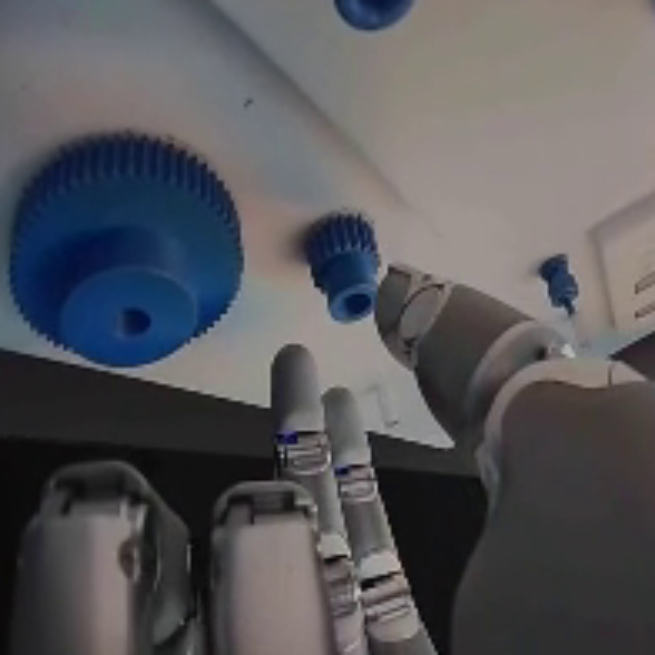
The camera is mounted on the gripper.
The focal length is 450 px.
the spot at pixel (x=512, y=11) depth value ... 0.093 metres.
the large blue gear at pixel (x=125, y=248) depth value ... 0.108 metres.
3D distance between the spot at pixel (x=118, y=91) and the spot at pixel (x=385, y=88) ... 0.059 metres.
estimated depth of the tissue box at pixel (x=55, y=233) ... Tissue box not found.
